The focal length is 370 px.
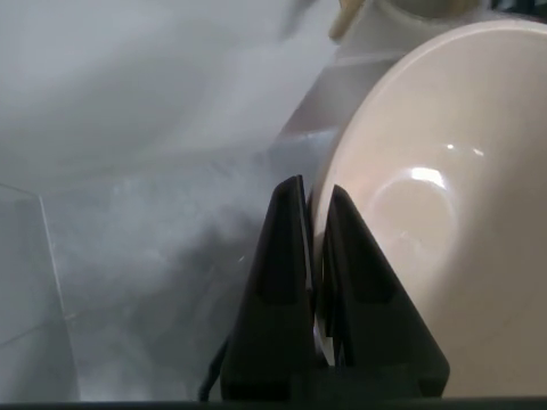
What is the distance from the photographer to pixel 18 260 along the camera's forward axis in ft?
1.924

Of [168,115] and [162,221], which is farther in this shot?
[162,221]

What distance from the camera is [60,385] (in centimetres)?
64.7

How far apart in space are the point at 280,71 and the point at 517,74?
0.237 meters

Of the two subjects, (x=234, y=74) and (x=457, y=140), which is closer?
(x=457, y=140)

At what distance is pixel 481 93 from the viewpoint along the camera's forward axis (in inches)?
5.52

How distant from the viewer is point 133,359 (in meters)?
0.746

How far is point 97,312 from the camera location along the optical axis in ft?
2.396

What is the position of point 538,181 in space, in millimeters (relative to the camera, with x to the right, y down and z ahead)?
(118, -10, 159)

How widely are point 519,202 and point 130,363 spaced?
0.776m

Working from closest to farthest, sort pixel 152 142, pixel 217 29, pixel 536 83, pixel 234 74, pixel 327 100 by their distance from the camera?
1. pixel 536 83
2. pixel 217 29
3. pixel 234 74
4. pixel 152 142
5. pixel 327 100

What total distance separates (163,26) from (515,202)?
211 mm

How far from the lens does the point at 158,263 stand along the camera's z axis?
0.760 meters

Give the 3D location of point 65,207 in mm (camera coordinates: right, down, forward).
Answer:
(-406, 5, 726)

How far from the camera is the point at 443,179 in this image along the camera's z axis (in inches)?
6.51

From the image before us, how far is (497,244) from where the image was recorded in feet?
0.545

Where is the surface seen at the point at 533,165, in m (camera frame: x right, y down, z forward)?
(0.115, -0.017, 0.157)

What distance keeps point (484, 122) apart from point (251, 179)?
67.3 cm

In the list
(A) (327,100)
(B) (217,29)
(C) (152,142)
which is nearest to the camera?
(B) (217,29)

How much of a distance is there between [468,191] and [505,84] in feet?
0.164

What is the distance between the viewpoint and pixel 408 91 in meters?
0.130

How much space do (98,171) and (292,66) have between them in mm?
357

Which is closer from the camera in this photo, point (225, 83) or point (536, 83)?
point (536, 83)
